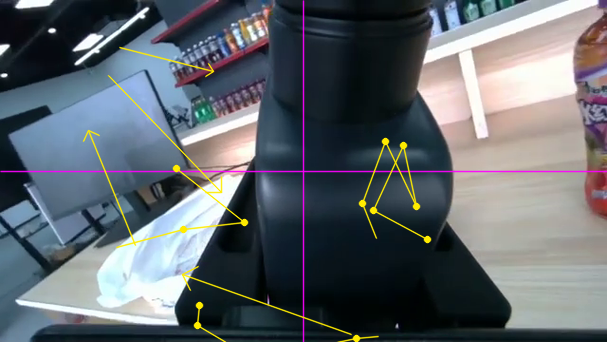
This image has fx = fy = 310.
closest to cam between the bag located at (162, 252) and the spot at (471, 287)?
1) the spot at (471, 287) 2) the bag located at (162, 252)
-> 1)
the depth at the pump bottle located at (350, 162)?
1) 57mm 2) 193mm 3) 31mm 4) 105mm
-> 1)
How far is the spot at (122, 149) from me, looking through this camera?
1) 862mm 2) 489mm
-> 1)
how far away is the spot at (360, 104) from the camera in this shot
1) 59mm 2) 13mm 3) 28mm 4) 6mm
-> 1)
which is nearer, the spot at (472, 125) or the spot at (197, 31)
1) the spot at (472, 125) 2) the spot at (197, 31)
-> 1)
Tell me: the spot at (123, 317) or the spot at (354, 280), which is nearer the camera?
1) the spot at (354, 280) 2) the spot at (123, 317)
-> 1)
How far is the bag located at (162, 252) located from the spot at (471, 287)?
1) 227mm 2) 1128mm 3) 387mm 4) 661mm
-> 4)
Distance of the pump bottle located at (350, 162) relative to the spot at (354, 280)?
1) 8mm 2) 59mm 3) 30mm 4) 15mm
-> 3)
